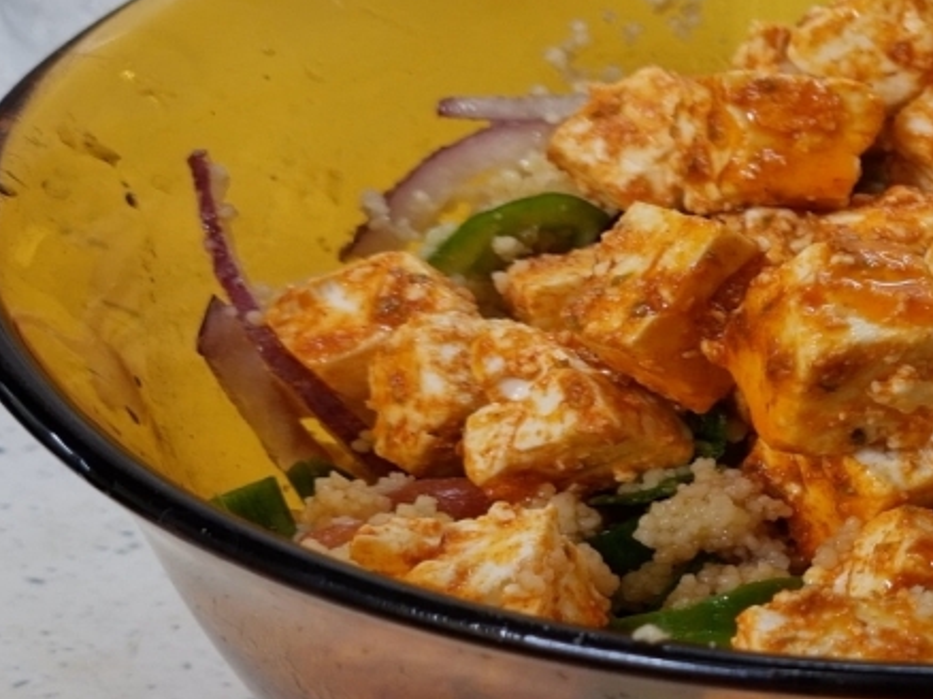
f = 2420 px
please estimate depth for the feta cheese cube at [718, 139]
266 millimeters
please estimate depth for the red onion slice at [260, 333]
266 millimeters
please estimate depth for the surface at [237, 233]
270 millimeters
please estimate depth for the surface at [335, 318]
265 millimeters
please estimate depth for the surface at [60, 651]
286 millimeters
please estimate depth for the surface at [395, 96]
291 millimeters
